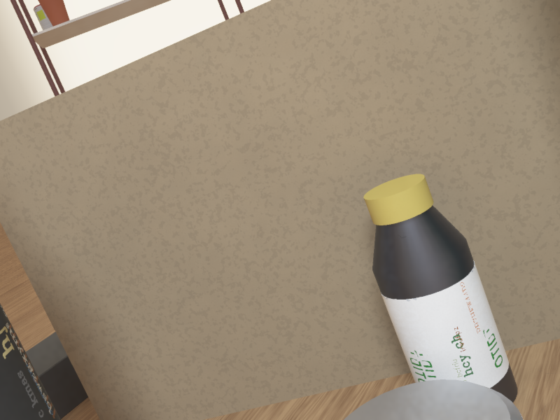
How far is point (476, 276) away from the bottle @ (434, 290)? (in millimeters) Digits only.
25
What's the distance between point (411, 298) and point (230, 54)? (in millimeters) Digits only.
156
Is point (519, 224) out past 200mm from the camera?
yes
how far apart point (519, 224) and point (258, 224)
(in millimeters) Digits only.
140
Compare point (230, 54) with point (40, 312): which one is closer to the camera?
point (230, 54)
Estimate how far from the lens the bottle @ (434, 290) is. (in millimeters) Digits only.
288
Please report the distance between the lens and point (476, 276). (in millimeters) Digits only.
299
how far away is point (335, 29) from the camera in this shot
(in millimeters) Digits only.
322
